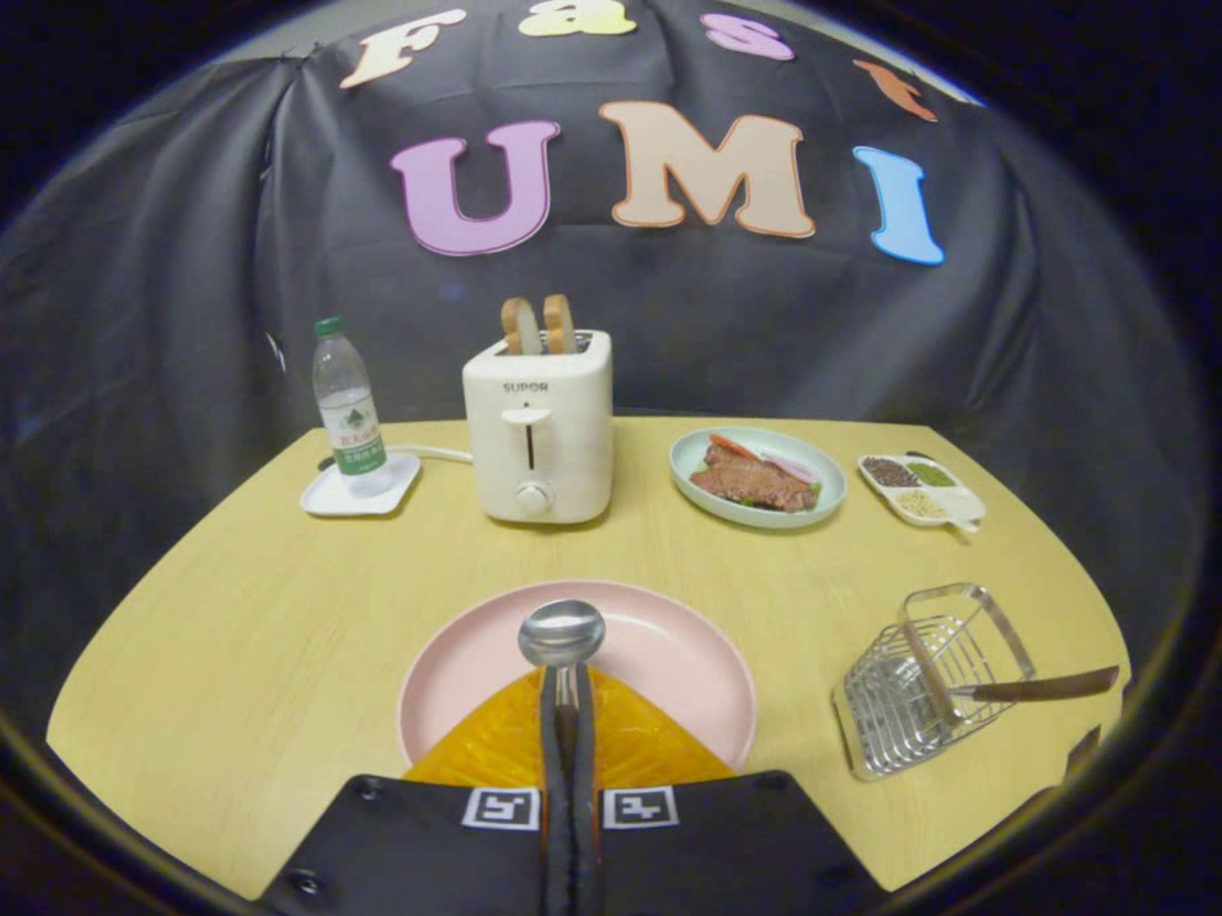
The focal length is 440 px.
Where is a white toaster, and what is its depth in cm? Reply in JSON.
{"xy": [536, 395], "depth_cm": 34.0}
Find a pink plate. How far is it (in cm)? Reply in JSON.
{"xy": [665, 652], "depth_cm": 27.4}
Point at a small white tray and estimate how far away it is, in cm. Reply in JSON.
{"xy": [327, 498], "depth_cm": 47.6}
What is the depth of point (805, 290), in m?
0.58
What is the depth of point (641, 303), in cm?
64.3
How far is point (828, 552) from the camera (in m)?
0.37
